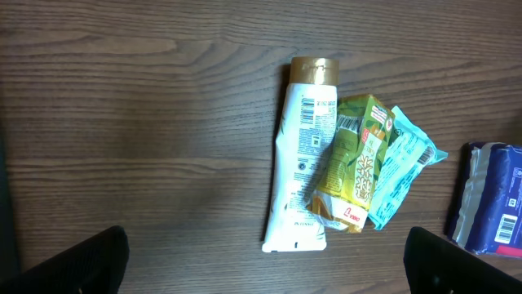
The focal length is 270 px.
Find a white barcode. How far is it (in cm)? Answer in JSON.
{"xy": [307, 102], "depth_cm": 25.7}
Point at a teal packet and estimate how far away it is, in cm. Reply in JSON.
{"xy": [413, 153], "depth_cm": 29.3}
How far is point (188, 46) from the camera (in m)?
0.28
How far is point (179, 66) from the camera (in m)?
0.28
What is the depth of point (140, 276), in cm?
28.7
